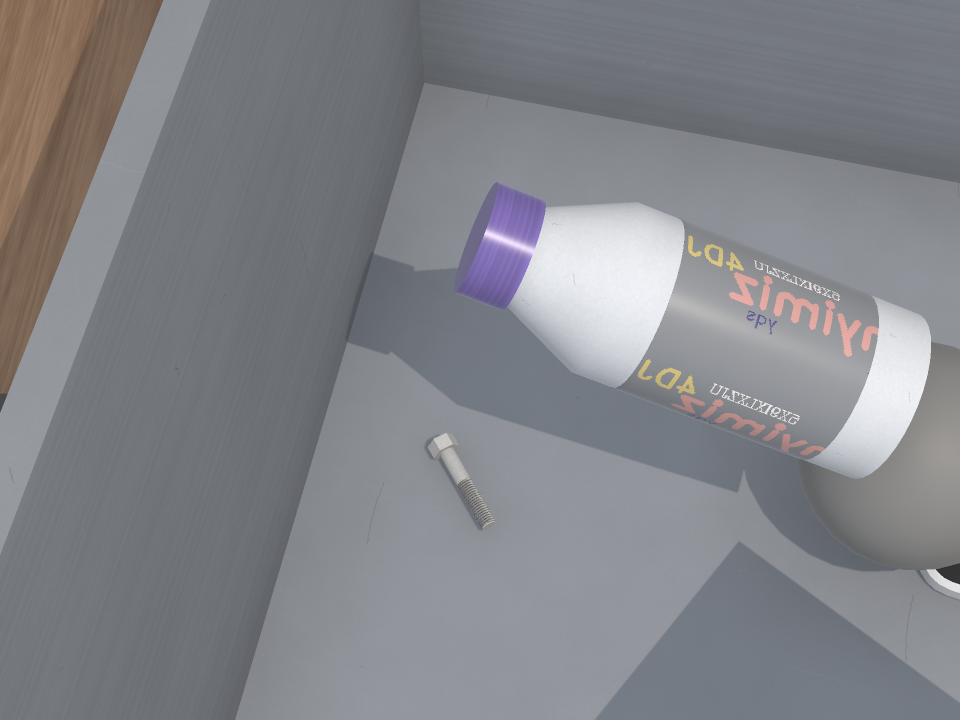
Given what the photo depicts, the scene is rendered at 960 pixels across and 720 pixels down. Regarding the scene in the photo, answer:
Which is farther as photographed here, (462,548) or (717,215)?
(717,215)

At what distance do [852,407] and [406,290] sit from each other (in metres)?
0.179

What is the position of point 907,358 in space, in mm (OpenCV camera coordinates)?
(107, 0, 395)

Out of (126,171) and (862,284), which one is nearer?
(126,171)

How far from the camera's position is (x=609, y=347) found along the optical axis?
1.272 ft

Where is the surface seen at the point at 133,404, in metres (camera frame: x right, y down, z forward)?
(-0.068, 0.009, 0.308)

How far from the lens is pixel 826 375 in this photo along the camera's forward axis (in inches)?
15.37

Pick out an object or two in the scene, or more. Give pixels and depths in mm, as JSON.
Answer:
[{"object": "bottle", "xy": [704, 325], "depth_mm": 385}]

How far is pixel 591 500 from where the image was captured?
49.0 centimetres

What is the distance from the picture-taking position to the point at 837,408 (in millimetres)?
393

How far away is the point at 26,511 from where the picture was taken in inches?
10.36

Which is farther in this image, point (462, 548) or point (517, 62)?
point (517, 62)

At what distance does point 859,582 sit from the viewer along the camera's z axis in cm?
47.8

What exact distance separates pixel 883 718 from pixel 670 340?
15.0cm

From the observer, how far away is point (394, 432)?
0.500 m

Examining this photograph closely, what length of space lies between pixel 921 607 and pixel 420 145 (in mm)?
227

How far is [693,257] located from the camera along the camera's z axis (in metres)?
0.388

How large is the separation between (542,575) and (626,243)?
0.134m
